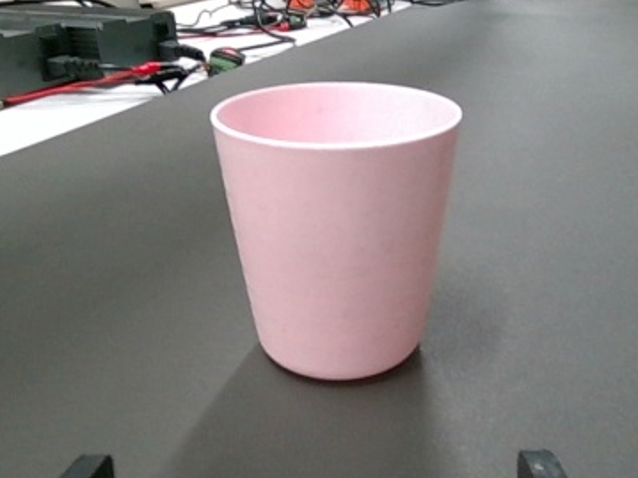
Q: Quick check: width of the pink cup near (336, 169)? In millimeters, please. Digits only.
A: 62
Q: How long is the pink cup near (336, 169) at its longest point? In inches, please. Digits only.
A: 4.0
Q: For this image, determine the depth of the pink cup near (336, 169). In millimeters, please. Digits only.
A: 181
